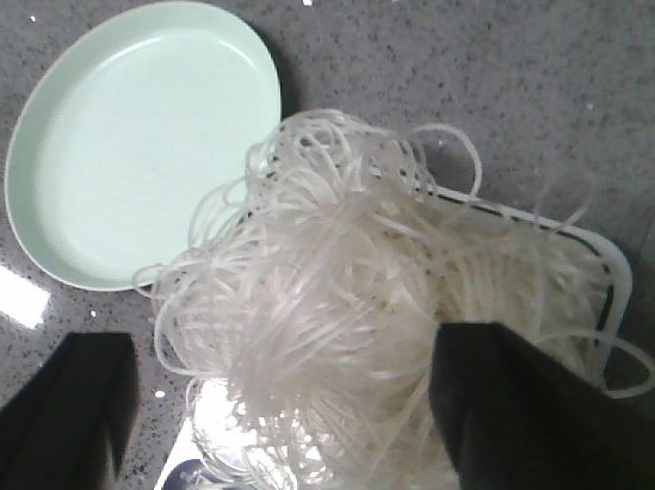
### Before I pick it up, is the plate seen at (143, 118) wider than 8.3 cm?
yep

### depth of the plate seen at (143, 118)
36.3 cm

